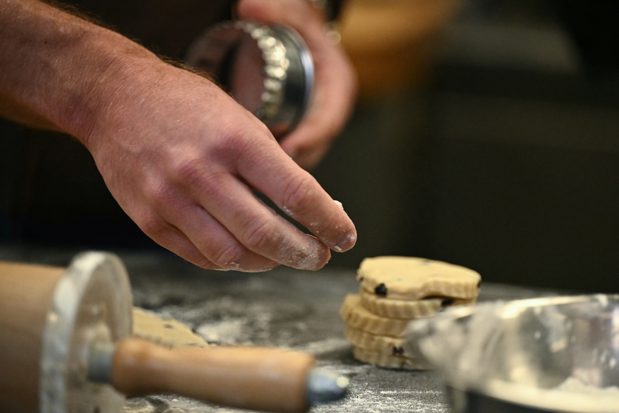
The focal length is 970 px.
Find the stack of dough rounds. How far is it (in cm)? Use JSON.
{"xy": [400, 305], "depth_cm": 53.0}
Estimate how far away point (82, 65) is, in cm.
44.8
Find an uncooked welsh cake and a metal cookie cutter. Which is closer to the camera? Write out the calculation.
Uncooked welsh cake: pixel (416, 278), depth ~ 54.2 cm
Metal cookie cutter: pixel (258, 69), depth ~ 64.1 cm
Comparison: 54.2 < 64.1
Closer to the camera: uncooked welsh cake
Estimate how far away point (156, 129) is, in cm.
42.7
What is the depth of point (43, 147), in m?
0.771
